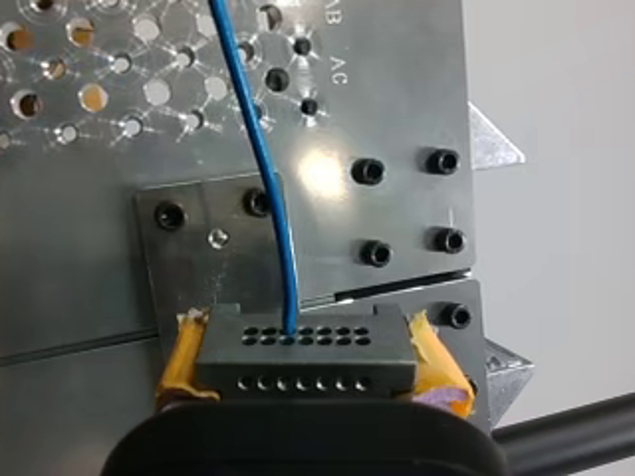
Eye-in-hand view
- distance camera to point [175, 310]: 20.2 centimetres
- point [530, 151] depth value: 26.8 centimetres
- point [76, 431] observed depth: 20.1 centimetres
